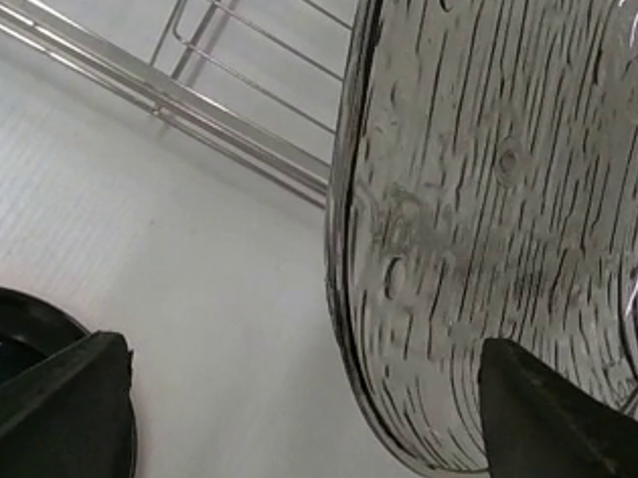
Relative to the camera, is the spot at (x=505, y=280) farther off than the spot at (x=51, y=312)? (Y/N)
N
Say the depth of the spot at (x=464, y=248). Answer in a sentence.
It's 18.2 centimetres away.
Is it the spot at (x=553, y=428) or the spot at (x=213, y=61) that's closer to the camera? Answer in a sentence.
Pretty sure it's the spot at (x=553, y=428).
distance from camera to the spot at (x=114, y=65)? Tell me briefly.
Maybe 42.6 centimetres.
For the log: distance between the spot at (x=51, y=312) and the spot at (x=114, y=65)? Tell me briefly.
~13.9 centimetres
